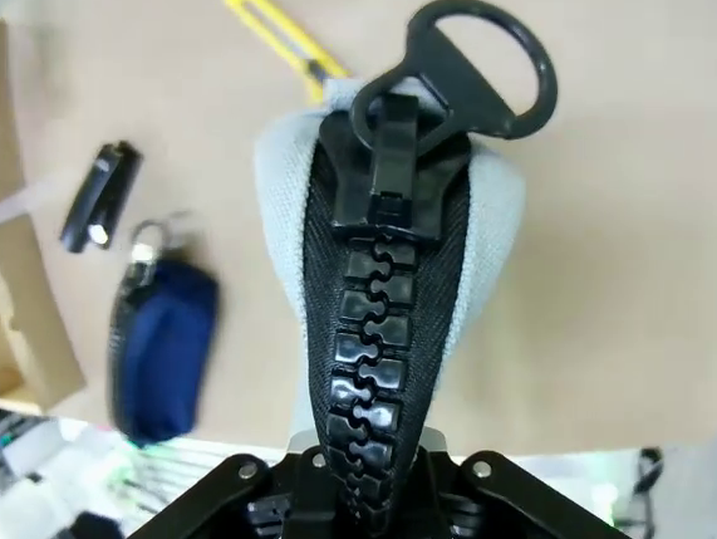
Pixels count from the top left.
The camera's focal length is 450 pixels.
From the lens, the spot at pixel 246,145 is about 36.2 cm away.
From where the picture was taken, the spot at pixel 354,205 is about 8.8 cm away.
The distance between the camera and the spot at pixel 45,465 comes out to 64.6 cm.
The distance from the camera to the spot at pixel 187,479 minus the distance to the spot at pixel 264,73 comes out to 39.3 cm.
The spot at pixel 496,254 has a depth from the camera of 9.5 cm.
